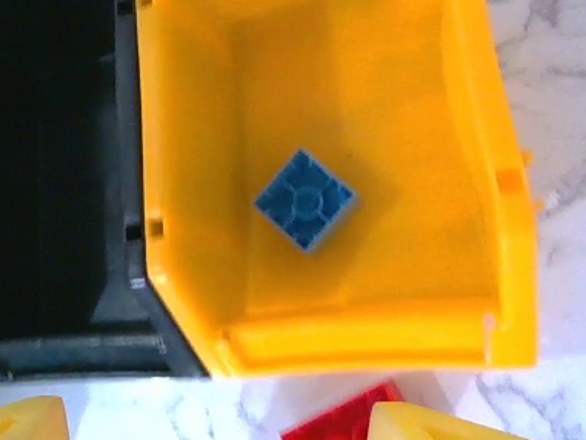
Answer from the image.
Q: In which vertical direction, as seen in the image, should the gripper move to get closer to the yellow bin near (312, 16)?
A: up
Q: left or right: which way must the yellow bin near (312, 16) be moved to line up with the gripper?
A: left
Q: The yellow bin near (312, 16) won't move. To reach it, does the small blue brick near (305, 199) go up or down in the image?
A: up
